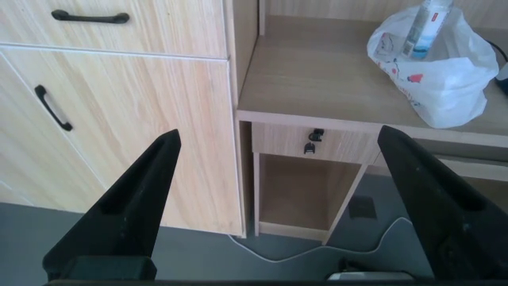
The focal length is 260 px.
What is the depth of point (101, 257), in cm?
6.8
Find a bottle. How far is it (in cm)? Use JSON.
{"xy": [436, 13], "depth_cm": 49.8}
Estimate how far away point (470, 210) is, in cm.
8.5
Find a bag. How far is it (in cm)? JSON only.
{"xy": [441, 82], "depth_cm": 44.6}
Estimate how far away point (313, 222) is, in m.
0.940
